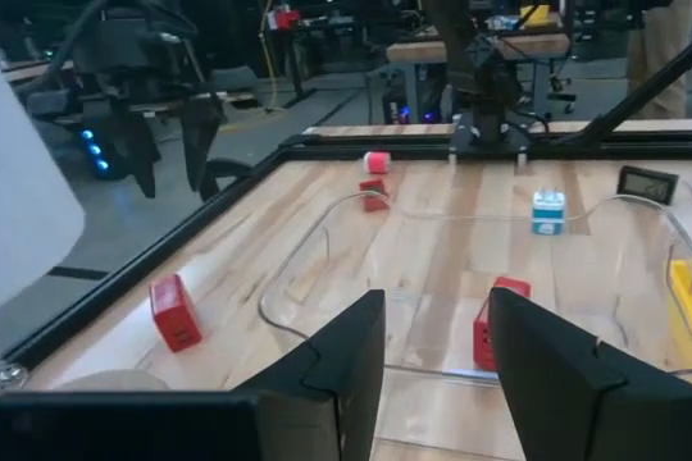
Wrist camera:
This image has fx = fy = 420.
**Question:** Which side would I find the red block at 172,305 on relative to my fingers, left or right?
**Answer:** Left.

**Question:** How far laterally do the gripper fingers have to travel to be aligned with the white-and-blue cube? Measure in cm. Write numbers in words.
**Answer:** Right: fifteen centimetres.

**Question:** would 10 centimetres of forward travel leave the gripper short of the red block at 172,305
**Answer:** Yes.

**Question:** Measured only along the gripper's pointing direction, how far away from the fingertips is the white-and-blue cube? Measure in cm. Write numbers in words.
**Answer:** Thirty-six centimetres.

